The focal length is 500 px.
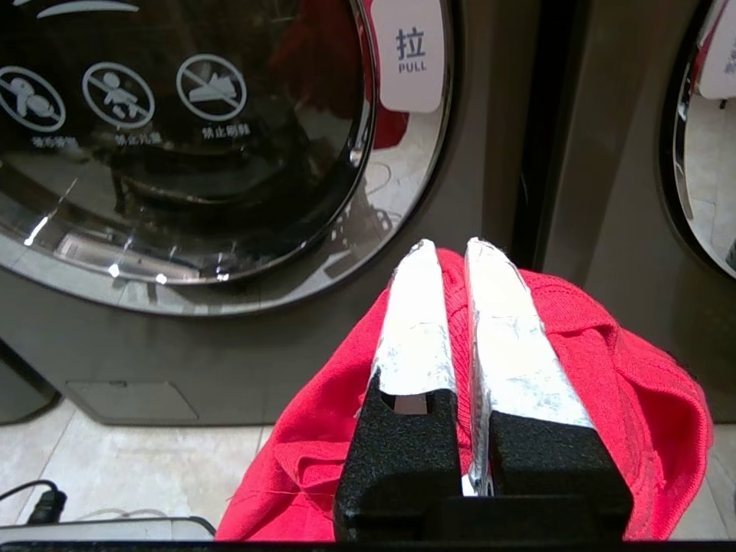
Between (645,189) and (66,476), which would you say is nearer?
(645,189)

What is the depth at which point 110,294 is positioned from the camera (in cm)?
57.4

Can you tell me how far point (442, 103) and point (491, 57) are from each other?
0.052m

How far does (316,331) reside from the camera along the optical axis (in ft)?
2.061

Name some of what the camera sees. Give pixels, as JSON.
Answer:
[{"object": "red garment", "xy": [630, 398]}]

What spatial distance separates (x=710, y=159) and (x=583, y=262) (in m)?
0.160

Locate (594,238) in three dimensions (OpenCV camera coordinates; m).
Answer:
(0.230, -0.039, 0.491)

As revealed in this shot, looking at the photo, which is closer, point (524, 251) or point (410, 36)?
point (410, 36)

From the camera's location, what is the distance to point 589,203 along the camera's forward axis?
467 mm

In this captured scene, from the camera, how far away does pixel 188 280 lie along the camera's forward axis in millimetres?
552

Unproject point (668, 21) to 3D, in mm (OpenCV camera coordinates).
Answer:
(215, -182, 338)

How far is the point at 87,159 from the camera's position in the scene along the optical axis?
0.470 metres

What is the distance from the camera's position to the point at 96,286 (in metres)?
0.565

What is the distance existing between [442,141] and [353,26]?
0.389 ft

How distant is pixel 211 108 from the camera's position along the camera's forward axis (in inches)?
16.88

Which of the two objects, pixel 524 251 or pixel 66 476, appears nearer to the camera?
pixel 524 251

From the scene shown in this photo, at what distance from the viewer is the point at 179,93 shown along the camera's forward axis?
420mm

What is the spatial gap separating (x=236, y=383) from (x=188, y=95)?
41.9 centimetres
